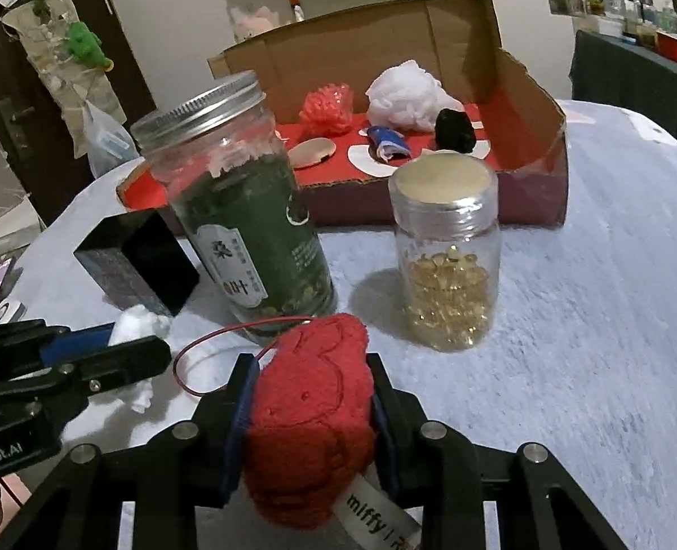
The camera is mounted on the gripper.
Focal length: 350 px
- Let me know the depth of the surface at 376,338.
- 16.6cm
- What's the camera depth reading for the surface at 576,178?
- 22.0cm
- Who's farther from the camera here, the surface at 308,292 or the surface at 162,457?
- the surface at 308,292
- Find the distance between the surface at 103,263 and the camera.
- 19.1cm
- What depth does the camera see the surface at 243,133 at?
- 11.5cm
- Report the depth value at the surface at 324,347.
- 10.4cm
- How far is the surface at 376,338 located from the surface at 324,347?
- 6.6cm
